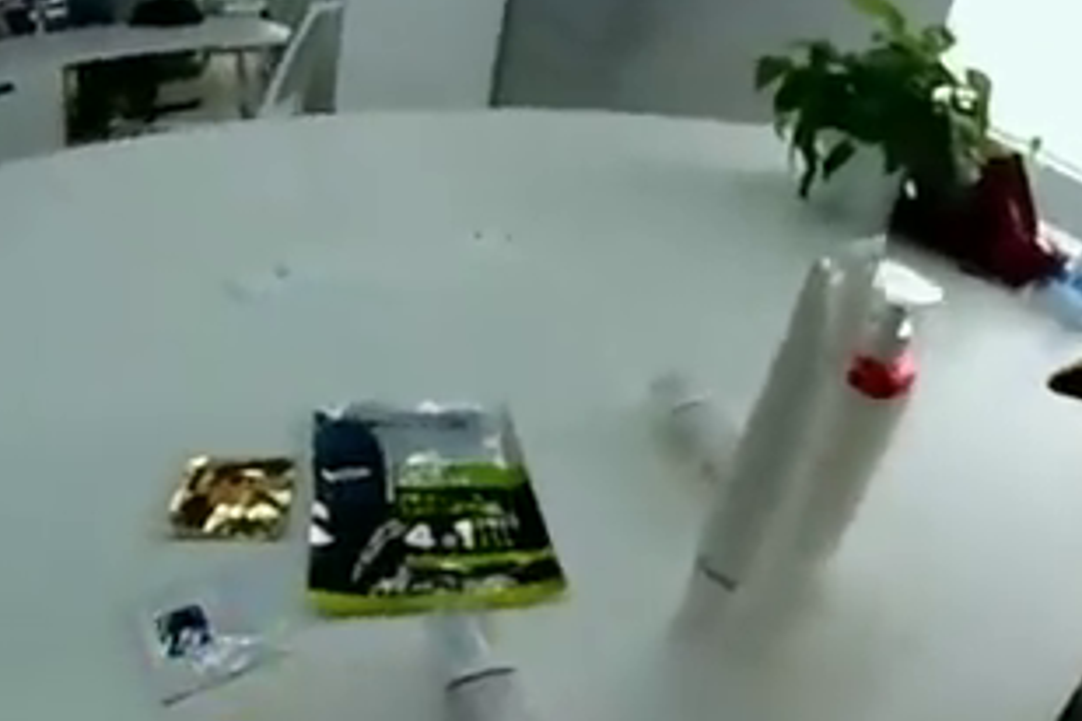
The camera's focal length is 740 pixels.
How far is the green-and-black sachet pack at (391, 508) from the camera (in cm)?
38.0
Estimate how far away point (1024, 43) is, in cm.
193.9
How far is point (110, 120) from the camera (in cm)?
256.6
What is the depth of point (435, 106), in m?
2.814
